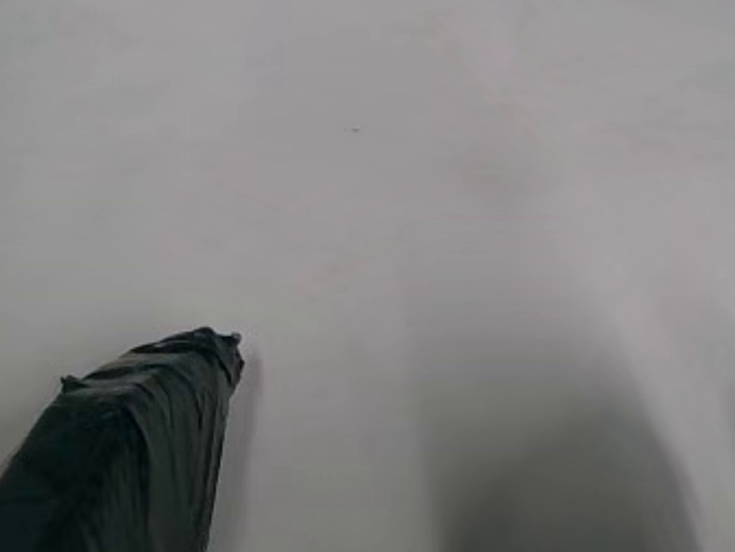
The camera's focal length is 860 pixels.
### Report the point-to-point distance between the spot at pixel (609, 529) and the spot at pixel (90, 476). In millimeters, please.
about 68 mm

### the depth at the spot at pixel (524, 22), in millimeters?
about 202 mm

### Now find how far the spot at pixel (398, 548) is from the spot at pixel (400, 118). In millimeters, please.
about 89 mm

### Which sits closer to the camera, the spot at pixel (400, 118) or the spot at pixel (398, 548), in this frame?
the spot at pixel (398, 548)

